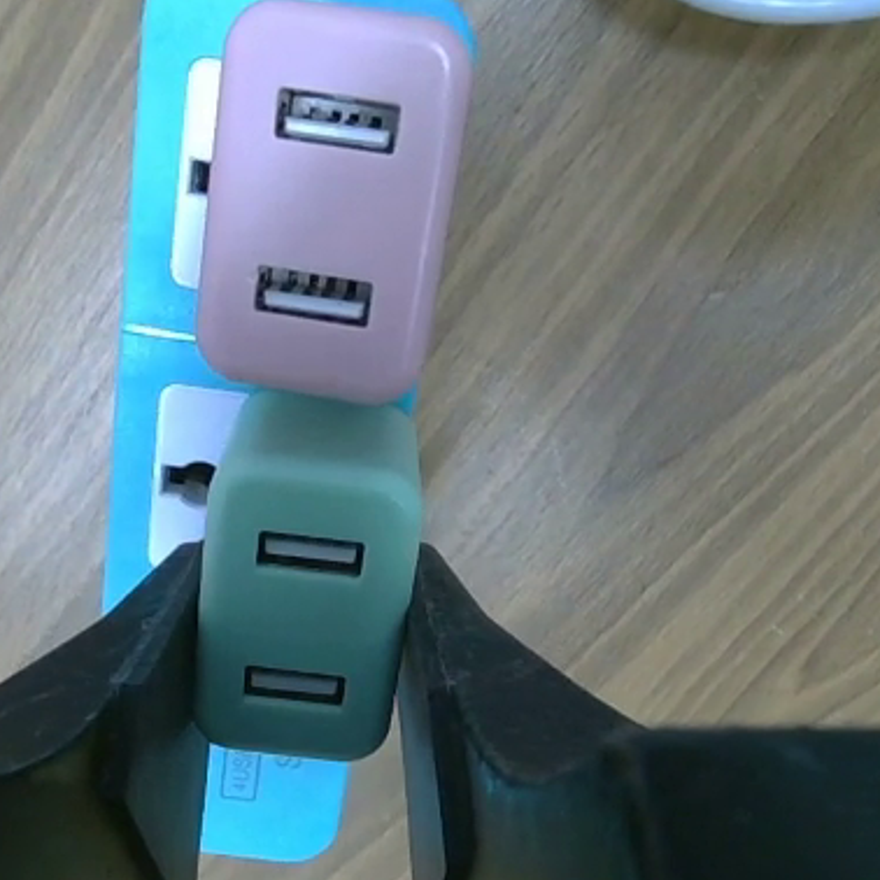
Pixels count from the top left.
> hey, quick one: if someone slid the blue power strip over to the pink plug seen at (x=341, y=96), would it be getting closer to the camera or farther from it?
closer
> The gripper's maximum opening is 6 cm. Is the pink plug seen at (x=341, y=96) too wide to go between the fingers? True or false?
false
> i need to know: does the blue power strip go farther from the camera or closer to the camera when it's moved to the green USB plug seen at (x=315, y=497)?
closer
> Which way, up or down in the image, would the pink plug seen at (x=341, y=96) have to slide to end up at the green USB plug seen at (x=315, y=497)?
down
